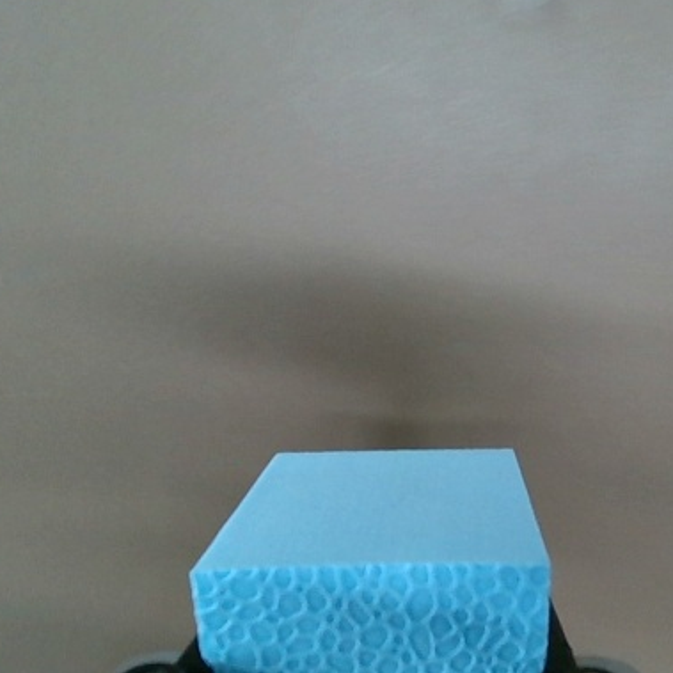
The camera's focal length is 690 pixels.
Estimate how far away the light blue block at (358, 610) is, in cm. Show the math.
Real size ≈ 5.9 cm
Edges: (196, 610), (546, 610)
Apparent size = 546 - 196 = 350 px
Depth = focal length × real size / apparent size = 690 × 5.9 / 350 = 11.6 cm
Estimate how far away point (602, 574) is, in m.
0.281
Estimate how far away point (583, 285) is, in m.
0.251
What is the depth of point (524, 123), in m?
0.237
